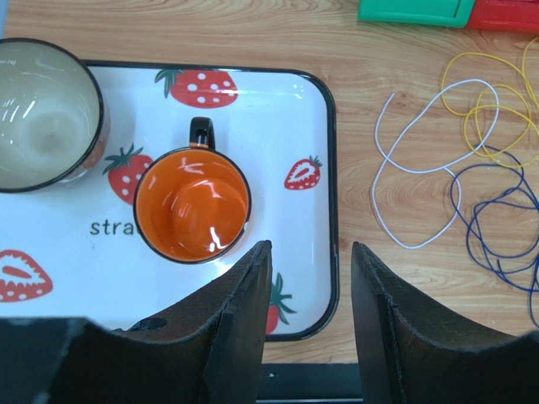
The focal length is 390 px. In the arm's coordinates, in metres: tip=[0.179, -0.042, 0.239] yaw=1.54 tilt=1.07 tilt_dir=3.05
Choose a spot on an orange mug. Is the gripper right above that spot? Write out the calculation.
Orange mug: at (192, 202)
Spot straight below the gripper: (284, 268)
Offset right in the picture: about -0.090 m
Offset up in the picture: about 0.060 m
Picture right, in the arm's axes = (cos(yaw), sin(yaw)) = (cos(1.54), sin(1.54)) = (0.031, 1.000)
Picture up, in the arm's axes = (-sin(yaw), cos(yaw)) = (-1.000, 0.031)
Move = offset right * picture right + offset up * picture up = -0.090 * (0.031, 1.000) + 0.060 * (-1.000, 0.031) = (-0.063, -0.088) m
Goal = tip + move = (0.179, -0.042) + (-0.063, -0.088) = (0.116, -0.130) m
Length of the move = sqrt((-0.063)^2 + (-0.088)^2) = 0.108 m
Lined up (within 0.02 m)? 0.108 >= 0.02, so no
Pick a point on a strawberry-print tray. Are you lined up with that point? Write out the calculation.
Strawberry-print tray: at (42, 254)
Spot straight below the gripper: (284, 268)
Offset right in the picture: about -0.223 m
Offset up in the picture: about 0.009 m
Picture right, in the arm's axes = (cos(yaw), sin(yaw)) = (cos(1.54), sin(1.54)) = (0.031, 1.000)
Picture up, in the arm's axes = (-sin(yaw), cos(yaw)) = (-1.000, 0.031)
Move = offset right * picture right + offset up * picture up = -0.223 * (0.031, 1.000) + 0.009 * (-1.000, 0.031) = (-0.016, -0.223) m
Goal = tip + move = (0.179, -0.042) + (-0.016, -0.223) = (0.163, -0.265) m
Length of the move = sqrt((-0.016)^2 + (-0.223)^2) = 0.224 m
Lined up (within 0.02 m)? 0.224 >= 0.02, so no
